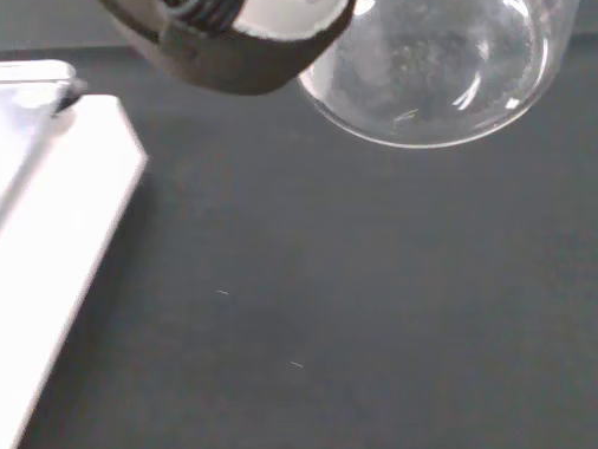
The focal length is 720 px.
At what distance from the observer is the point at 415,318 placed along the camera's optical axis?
337mm

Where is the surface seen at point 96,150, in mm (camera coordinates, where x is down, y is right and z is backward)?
(-40, -109, -393)

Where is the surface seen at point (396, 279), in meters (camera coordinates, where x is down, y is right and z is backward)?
(0.027, 0.048, -0.353)

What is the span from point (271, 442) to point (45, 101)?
21.2cm

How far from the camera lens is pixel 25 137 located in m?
0.366

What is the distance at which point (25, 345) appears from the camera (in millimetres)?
335

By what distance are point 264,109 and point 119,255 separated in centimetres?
13.3

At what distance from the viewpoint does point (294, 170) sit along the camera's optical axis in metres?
0.414

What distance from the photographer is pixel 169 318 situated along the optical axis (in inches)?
14.05

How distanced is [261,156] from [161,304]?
0.112m

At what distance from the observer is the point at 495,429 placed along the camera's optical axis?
29.6cm

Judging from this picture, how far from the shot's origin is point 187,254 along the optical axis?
0.383 meters

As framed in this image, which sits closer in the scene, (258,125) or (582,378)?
(582,378)

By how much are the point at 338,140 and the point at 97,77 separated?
0.616ft

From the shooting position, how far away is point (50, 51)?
1.752 ft

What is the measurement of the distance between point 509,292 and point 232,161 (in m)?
0.179

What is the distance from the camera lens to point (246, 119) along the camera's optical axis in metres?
0.451

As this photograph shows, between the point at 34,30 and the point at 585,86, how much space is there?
0.398m

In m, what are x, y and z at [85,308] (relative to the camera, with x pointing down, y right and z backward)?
(0.042, -0.107, -0.369)
